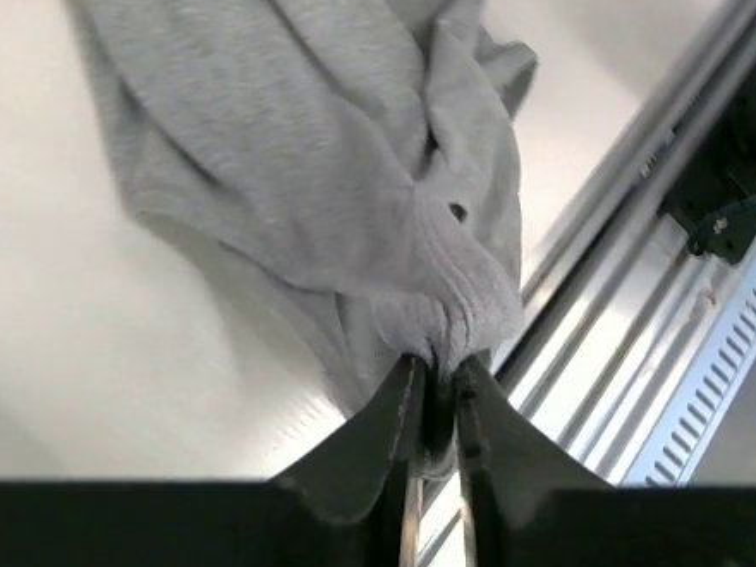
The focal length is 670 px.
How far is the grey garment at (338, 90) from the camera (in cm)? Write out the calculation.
Physical size ≈ 22.5 cm
Endpoints: (112, 157), (498, 44)
Size in the image = sqrt((498 - 112)^2 + (157 - 44)^2) = 402 px
Distance = focal length * physical size / size in the image = 670 * 22.5 / 402 = 37.5 cm
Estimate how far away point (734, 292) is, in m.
0.456
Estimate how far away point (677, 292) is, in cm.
43.9
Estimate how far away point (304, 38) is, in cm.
36.0
